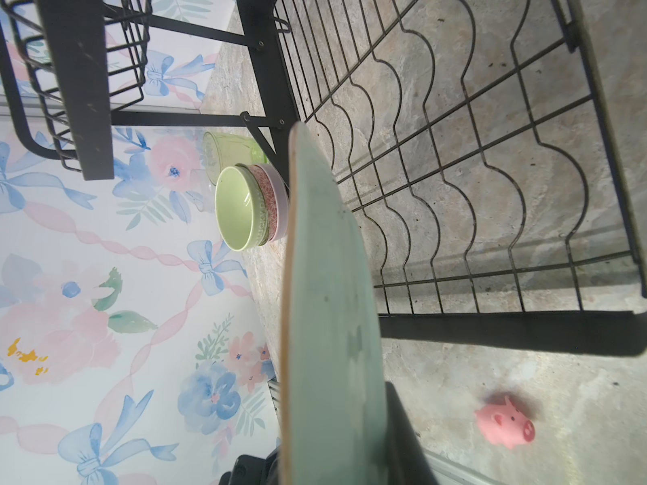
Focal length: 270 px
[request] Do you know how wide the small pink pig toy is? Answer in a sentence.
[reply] It's about 4.2 cm across.
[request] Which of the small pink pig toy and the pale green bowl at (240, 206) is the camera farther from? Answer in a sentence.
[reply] That would be the pale green bowl.
